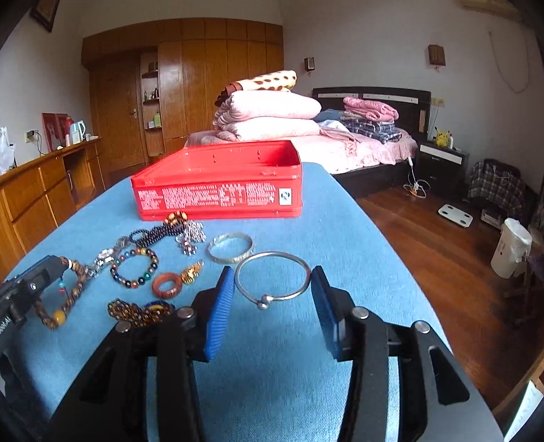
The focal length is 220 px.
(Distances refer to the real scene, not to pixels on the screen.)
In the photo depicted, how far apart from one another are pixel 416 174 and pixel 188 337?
225.7 cm

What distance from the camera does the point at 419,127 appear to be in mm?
1787

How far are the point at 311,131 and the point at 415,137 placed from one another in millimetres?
1429

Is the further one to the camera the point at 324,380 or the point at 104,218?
the point at 104,218

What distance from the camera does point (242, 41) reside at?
2783mm

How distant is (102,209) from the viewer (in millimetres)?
345

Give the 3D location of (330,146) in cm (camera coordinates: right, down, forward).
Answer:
(36.3, -46.1, 124.5)

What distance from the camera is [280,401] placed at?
0.09 metres

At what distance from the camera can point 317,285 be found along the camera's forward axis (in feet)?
0.33

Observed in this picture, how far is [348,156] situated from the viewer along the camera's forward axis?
1.33m

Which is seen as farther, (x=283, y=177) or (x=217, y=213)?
(x=217, y=213)

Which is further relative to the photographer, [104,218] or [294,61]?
[294,61]

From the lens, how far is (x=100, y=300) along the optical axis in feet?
0.49

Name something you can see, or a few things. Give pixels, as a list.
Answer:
- dark bead strand (156,234)
- multicoloured bead bracelet (135,267)
- thin silver bangle (272,255)
- orange ring (166,286)
- amber bead strand (138,311)
- engraved silver bangle (230,248)

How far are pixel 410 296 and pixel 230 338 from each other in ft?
0.49

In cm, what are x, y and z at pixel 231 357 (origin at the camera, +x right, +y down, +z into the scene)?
(-2.6, 8.8, 11.8)

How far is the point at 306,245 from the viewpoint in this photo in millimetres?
226

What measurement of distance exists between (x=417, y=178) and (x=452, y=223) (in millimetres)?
712
